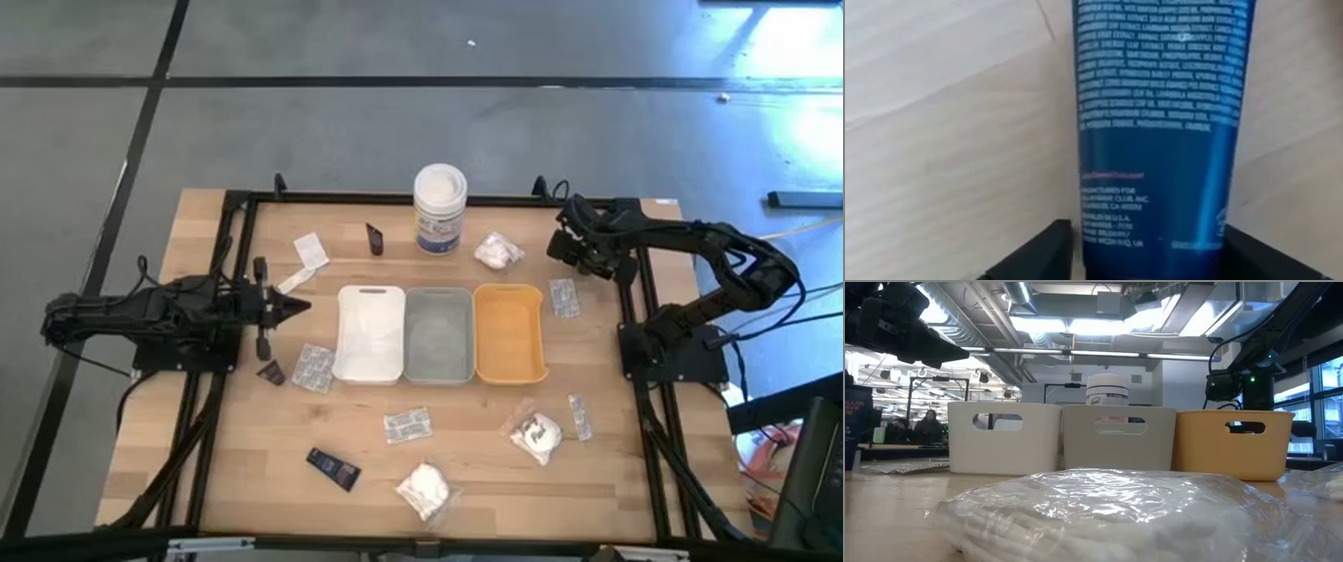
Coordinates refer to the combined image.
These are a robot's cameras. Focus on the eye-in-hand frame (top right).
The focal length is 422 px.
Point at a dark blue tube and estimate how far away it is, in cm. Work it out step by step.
Location: (1162, 93)
Opposite edges: (1079, 156), (1233, 156)
Apparent span = 1233 − 1079 = 154 px
Physical span ≈ 3.1 cm
Depth = focal length × physical span / apparent span = 422 × 3.1 / 154 = 8.5 cm
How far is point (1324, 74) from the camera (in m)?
0.10
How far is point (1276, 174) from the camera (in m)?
0.10
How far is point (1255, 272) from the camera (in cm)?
8.0
